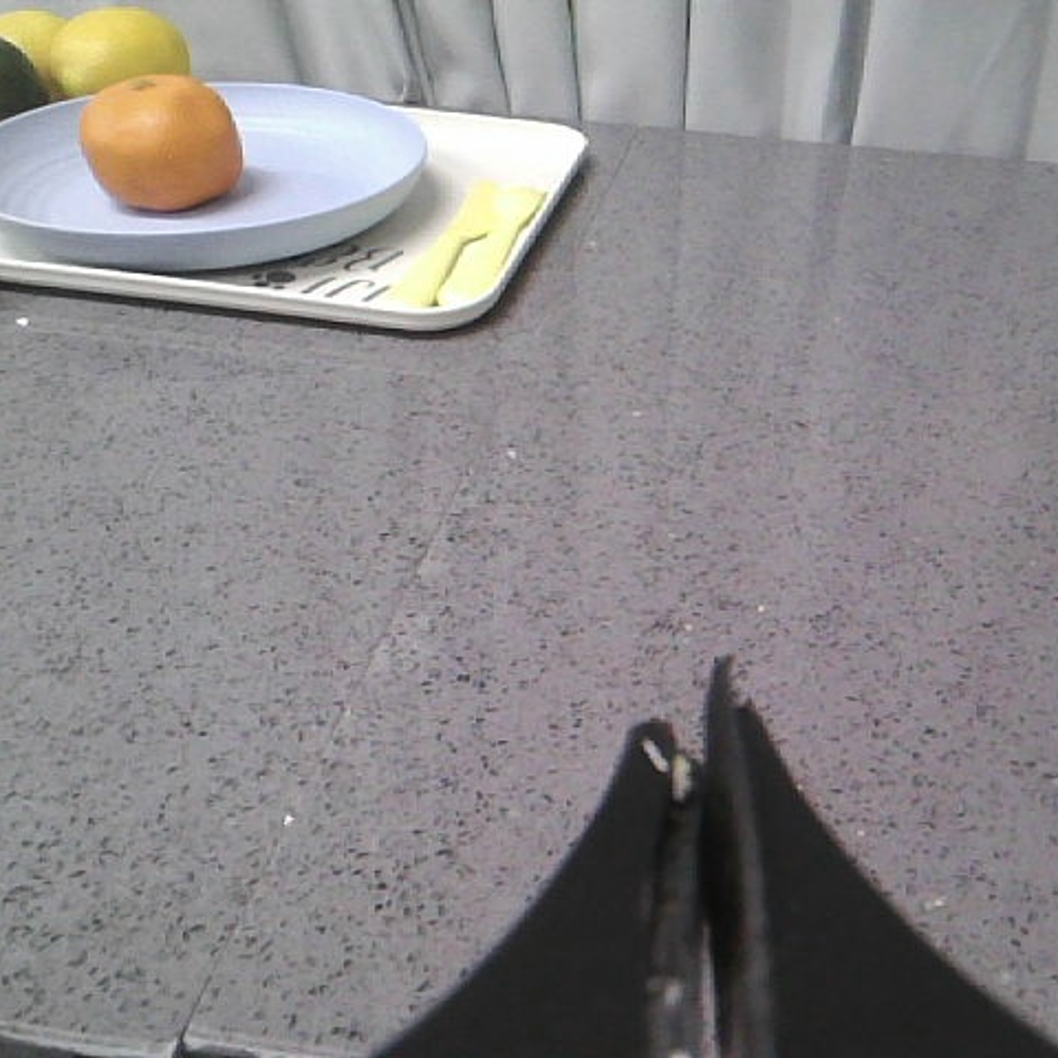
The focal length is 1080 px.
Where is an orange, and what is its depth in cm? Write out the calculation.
Pixel: (159, 133)
Opposite edges: (92, 166), (232, 119)
Span in pixels = √((232 - 92)² + (166 - 119)²) = 148 px
True span ≈ 6.9 cm
Depth = focal length × true span / span in pixels = 1080 × 6.9 / 148 = 50.4 cm
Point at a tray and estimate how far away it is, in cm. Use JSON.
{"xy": [340, 285], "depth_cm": 51.1}
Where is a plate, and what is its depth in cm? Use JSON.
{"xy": [336, 159], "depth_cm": 64.4}
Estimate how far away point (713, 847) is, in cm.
9.3
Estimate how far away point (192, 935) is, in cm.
25.1
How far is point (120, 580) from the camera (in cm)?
34.5
